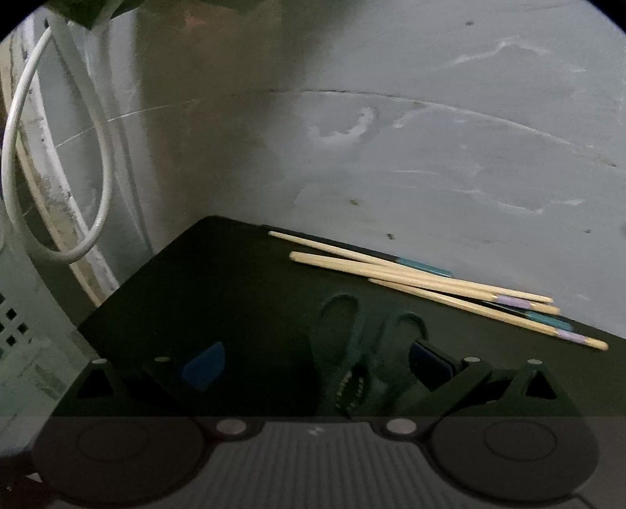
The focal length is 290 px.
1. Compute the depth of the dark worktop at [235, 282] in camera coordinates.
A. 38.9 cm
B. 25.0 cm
B.
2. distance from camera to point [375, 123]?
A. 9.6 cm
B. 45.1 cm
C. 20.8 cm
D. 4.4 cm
C.
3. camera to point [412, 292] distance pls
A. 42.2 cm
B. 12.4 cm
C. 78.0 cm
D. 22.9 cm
D.
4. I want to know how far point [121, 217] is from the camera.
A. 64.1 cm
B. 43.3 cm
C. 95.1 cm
B.
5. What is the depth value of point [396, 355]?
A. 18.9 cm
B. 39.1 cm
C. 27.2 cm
A.
